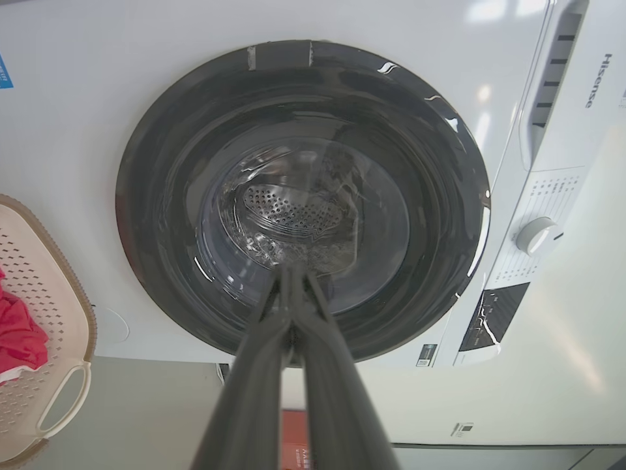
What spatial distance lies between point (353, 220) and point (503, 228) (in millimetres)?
203

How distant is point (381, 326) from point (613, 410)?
2.588 ft

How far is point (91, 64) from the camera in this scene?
0.331 m

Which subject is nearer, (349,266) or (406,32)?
(406,32)

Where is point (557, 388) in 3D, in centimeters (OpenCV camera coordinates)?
(56.0, 35.1, 75.5)

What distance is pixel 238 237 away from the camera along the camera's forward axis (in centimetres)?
49.1

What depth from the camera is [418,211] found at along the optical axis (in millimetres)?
416

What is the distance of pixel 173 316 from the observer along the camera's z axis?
1.651 ft

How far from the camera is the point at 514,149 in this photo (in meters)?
0.383

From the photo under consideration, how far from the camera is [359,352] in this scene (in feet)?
1.714

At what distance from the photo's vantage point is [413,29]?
0.997ft

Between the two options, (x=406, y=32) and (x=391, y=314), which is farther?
(x=391, y=314)

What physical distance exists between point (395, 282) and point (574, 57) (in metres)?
0.331

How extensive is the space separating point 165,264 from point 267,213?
0.165 m

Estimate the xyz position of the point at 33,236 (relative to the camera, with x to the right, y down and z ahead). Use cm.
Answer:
(-36.3, 0.3, 38.7)

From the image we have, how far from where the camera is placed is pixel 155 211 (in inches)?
16.25

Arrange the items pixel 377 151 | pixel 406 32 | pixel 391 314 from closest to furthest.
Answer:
pixel 406 32, pixel 377 151, pixel 391 314

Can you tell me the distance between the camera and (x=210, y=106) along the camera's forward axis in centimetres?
33.9

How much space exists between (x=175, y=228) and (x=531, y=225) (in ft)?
1.601

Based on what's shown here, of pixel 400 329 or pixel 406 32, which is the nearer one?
pixel 406 32

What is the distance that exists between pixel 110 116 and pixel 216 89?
14.7cm

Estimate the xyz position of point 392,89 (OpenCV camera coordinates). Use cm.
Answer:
(7.8, -14.5, 31.7)

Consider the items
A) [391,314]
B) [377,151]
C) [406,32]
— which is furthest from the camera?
[391,314]
